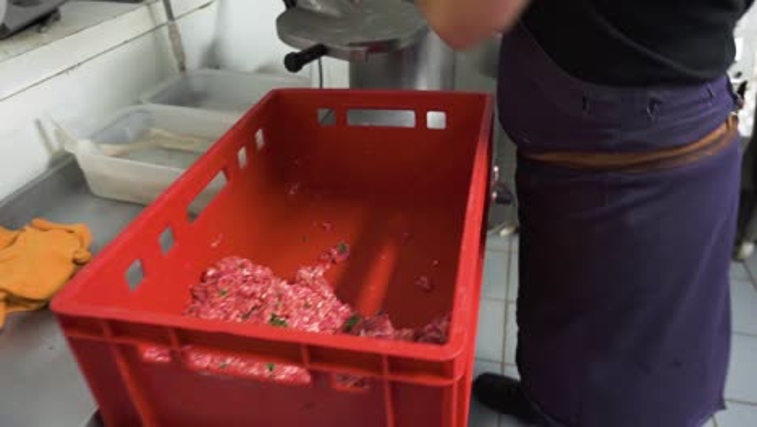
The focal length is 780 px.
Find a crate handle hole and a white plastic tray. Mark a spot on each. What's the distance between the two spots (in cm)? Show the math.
Crate handle hole: at (382, 118), depth ≈ 132.5 cm
White plastic tray: at (146, 160), depth ≈ 132.8 cm
Gap across the image ≈ 40.6 cm
Depth gap = 132.8 - 132.5 = 0.3 cm
Distance = sqrt(gap across the image^2 + depth gap^2) = sqrt(40.6^2 + 0.3^2) = 40.6 cm
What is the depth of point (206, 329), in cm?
80.2
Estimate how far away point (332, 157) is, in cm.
129.2
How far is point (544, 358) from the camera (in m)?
1.17
